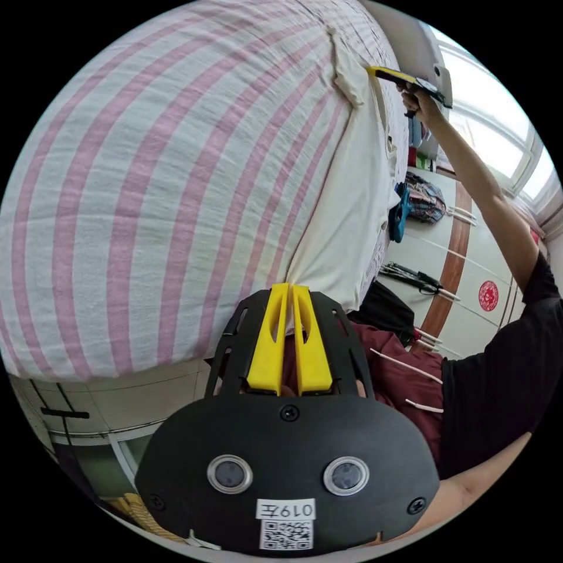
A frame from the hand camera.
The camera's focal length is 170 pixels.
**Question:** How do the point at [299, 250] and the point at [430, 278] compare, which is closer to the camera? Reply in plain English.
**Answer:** Looks like the point at [299, 250].

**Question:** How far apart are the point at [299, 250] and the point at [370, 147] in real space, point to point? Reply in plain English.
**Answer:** My estimate is 40.1 cm.

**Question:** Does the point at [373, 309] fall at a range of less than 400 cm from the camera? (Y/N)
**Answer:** Y

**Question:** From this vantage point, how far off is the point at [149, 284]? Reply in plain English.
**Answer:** Its depth is about 10.5 cm.

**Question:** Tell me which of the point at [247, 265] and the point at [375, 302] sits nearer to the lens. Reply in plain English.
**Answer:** That would be the point at [247, 265].

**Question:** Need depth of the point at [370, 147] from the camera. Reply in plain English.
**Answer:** 32.6 cm, roughly.

